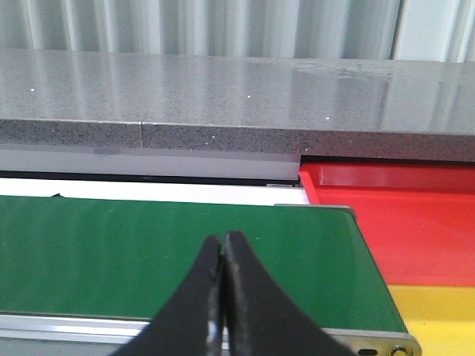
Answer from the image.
1. Where does the yellow tray at 435,309 sit laterally compared with the fingertips?
Right 7.1 in.
2. Determine the vertical component, in the gripper camera image, of the yellow tray at 435,309's offset from the gripper's pointing line.
Down 6.7 in.
3. How far ahead along the tool axis is the red tray at 400,214 from the TCP?
13.6 in.
4. How far is the belt at 128,245 displaced sideways from the gripper fingers?
Left 3.2 in.
5. Given the gripper's current pointing direction, how far ahead of the fingertips is the belt at 128,245?
7.0 in.
